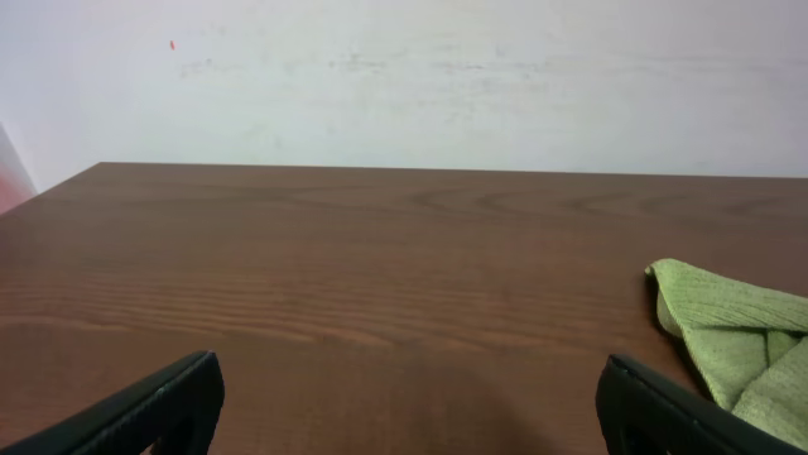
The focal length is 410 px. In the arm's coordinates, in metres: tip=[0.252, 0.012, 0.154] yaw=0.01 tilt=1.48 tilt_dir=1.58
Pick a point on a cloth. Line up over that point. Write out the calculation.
Cloth: pixel (739, 321)
Spot straight below the gripper: below the picture
Gap right in the picture ≈ 0.276 m
Gap up in the picture ≈ 0.183 m
Picture right, in the arm's axes = (cos(yaw), sin(yaw)) = (cos(0.01), sin(0.01)) = (1.000, 0.010)
Picture up, in the arm's axes = (-sin(yaw), cos(yaw)) = (-0.010, 1.000)
Move = gap right * picture right + gap up * picture up = 0.276 * (1.000, 0.010) + 0.183 * (-0.010, 1.000) = (0.274, 0.186) m
Target = tip + move = (0.252, 0.012) + (0.274, 0.186) = (0.526, 0.198) m
Length of the move = sqrt(0.274^2 + 0.186^2) = 0.331 m
Lined up before the move (within 0.02 m)? 0.331 >= 0.02, so no
